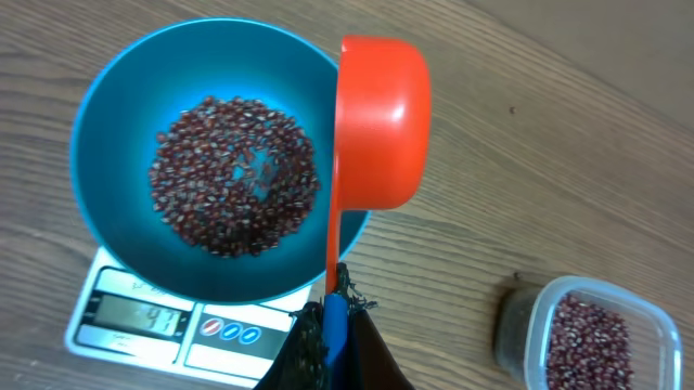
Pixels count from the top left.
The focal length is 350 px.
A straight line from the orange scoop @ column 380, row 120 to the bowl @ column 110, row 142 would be 17.8 centimetres long.
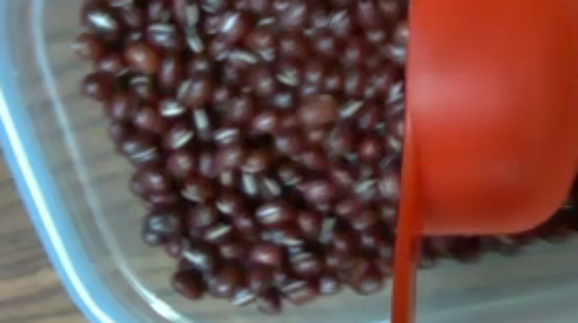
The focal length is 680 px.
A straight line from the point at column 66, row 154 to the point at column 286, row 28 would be 7.8 centimetres long.
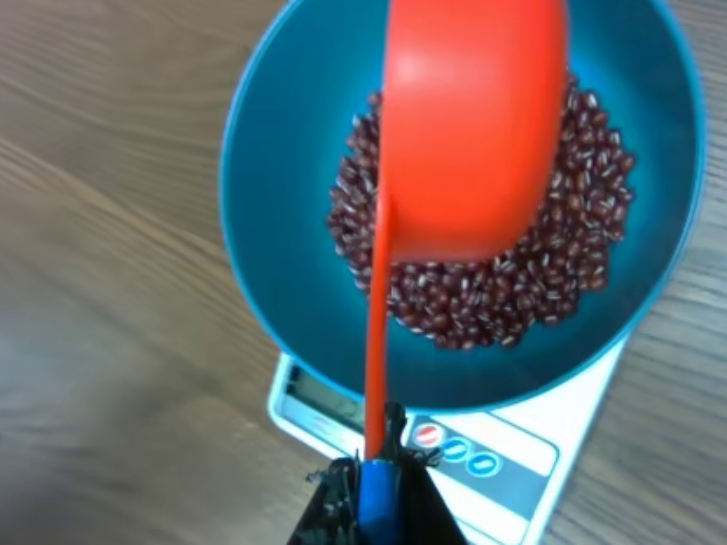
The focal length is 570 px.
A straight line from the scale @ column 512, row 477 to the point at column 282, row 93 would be 19.1 centimetres long.
